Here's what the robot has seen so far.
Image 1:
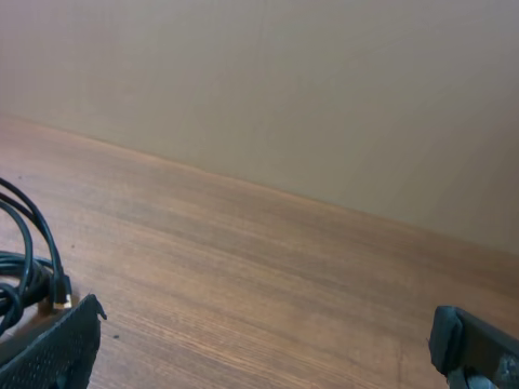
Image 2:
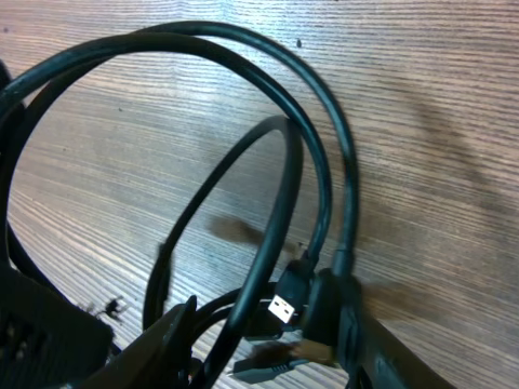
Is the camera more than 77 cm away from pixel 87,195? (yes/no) No.
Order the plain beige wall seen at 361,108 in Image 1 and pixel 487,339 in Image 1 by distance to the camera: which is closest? Pixel 487,339 in Image 1.
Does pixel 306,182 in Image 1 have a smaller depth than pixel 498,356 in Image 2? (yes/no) No.
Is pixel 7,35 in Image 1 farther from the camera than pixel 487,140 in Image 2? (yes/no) Yes.
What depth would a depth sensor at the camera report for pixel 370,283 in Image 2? Around 19 cm.
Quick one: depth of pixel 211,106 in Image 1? Around 63 cm.
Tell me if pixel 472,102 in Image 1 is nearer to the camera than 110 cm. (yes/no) Yes.
